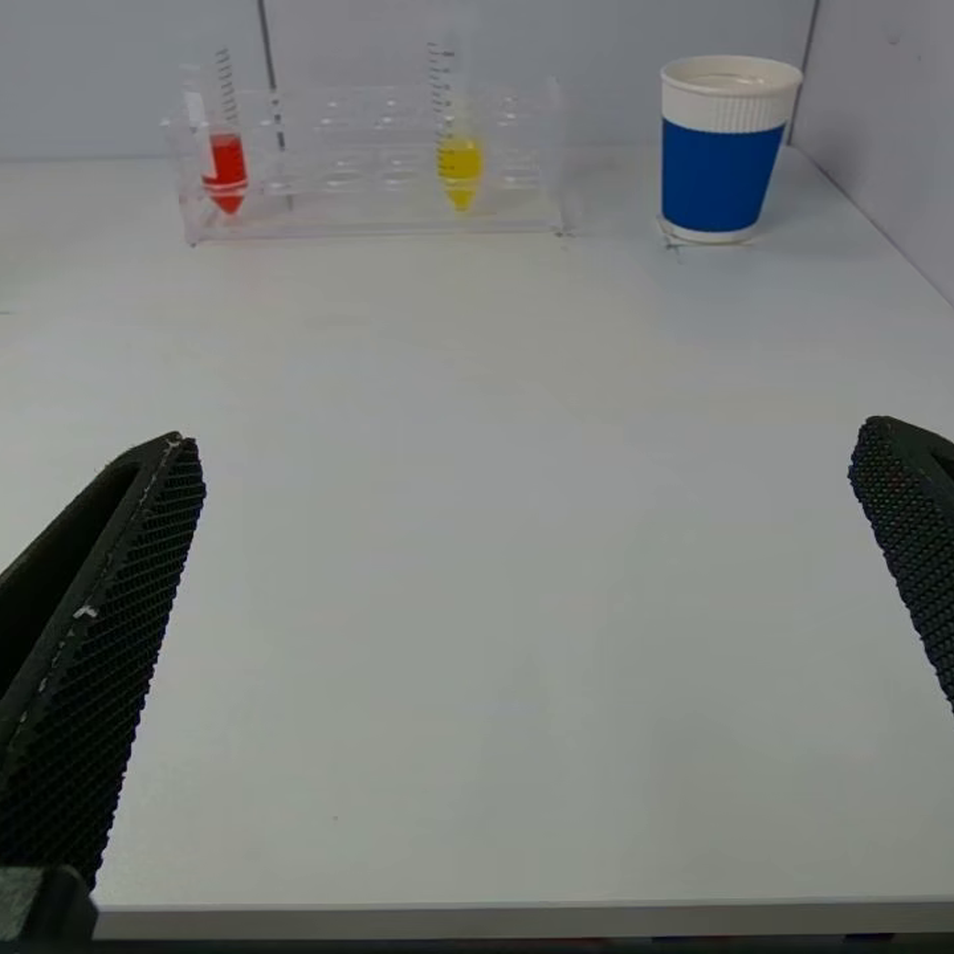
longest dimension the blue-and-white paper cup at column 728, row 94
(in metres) It comes to about 0.108m.
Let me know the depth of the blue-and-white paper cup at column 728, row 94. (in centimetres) Somewhere near 44.7cm.
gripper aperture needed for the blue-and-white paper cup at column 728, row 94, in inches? It measures about 2.4in.
